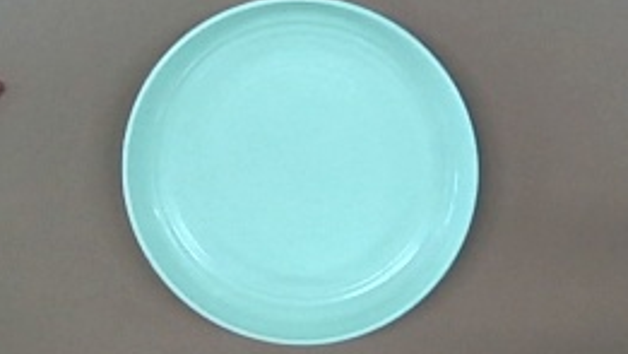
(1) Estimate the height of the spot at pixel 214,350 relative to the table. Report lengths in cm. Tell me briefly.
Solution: The spot at pixel 214,350 is 0.0 centimeters above the table.
